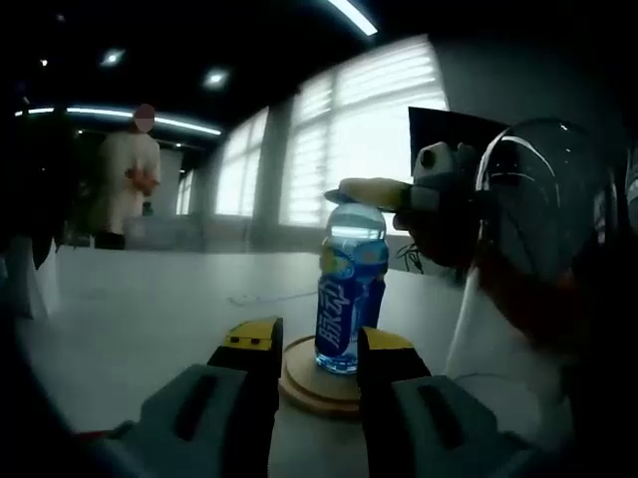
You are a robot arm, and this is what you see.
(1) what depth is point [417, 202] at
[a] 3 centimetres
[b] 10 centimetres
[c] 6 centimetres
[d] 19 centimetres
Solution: d
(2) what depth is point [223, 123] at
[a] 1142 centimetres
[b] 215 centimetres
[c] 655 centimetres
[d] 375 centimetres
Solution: d
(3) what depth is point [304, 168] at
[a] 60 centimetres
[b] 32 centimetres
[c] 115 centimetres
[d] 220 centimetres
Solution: d
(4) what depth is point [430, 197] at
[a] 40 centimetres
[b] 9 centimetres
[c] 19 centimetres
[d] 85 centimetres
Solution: c
